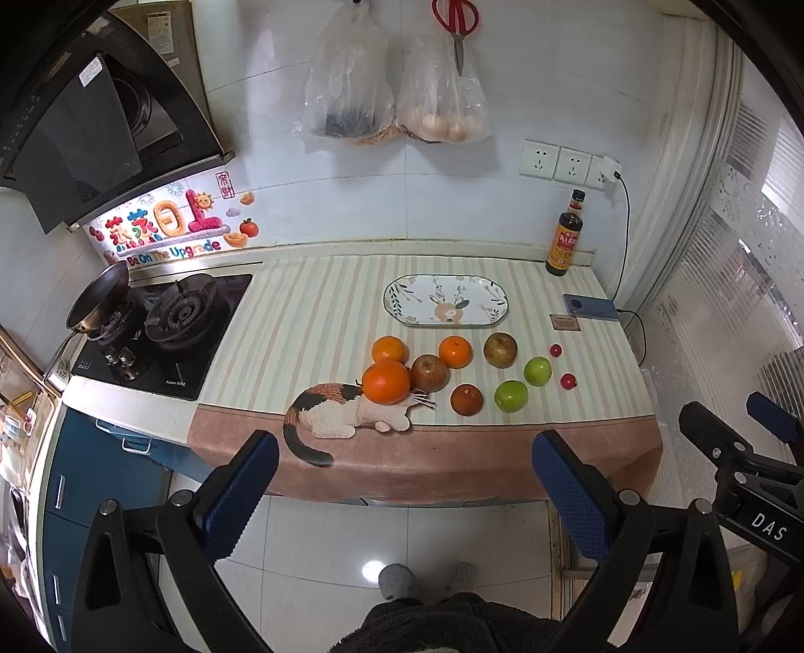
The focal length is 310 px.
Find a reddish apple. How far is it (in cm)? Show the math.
Location: (430, 372)
Opposite edges: (411, 367), (448, 381)
Apparent size = sqrt((448 - 411)**2 + (381 - 367)**2) = 40 px
Real size ~ 7.0 cm
Distance = focal length * real size / apparent size = 310 * 7.0 / 40 = 54.2 cm
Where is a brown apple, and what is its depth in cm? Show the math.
Location: (500, 349)
Opposite edges: (500, 332), (500, 368)
Apparent size = 368 - 332 = 36 px
Real size ~ 6.7 cm
Distance = focal length * real size / apparent size = 310 * 6.7 / 36 = 57.7 cm
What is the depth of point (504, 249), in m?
0.78
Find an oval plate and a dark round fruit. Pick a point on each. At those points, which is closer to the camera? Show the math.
Oval plate: at (397, 309), depth ~ 67.1 cm
Dark round fruit: at (466, 400), depth ~ 49.7 cm
Compare the depths: 49.7 < 67.1
Closer: dark round fruit
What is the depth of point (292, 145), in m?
0.56
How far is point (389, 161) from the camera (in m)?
0.61
